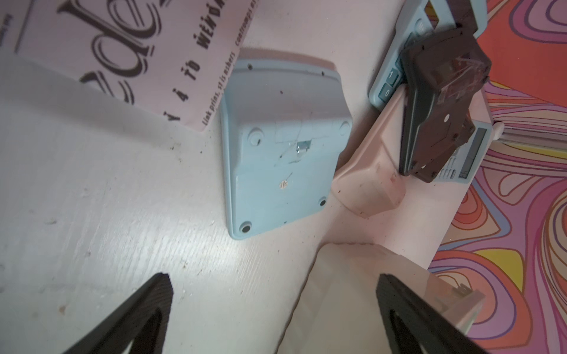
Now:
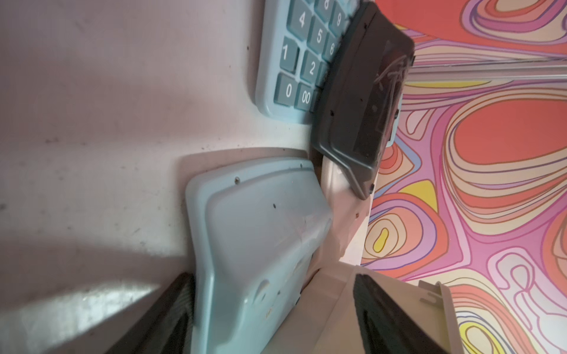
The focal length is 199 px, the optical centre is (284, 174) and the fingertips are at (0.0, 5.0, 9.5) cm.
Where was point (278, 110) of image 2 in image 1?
[378, 101]
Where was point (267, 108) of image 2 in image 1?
[374, 98]
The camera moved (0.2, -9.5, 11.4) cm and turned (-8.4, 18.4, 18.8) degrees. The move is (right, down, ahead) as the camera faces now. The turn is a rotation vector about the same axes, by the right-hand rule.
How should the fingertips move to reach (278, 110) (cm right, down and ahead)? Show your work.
Match in image 1: (378, 101)
Lens distortion: small, but non-square pixels can throw off triangulation
Estimated depth ≈ 11.6 cm
Right of the camera ≈ -0.4 cm
Down from the camera ≈ -3.5 cm
From the fingertips = (right, down, depth) − fingertips = (-0.4, -3.5, 11.6) − (0.0, 5.0, 9.5) = (-0.4, -8.5, 2.1) cm
Between the fingers? no
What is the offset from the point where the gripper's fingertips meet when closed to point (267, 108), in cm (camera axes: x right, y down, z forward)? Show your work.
Match in image 1: (374, 98)
Lens distortion: small, but non-square pixels can throw off triangulation
Estimated depth ≈ 10.9 cm
Right of the camera ≈ -1.0 cm
Down from the camera ≈ -3.4 cm
From the fingertips = (right, down, depth) − fingertips = (-1.0, -3.4, 10.9) − (0.0, 5.0, 9.5) = (-1.0, -8.4, 1.4) cm
Between the fingers? no
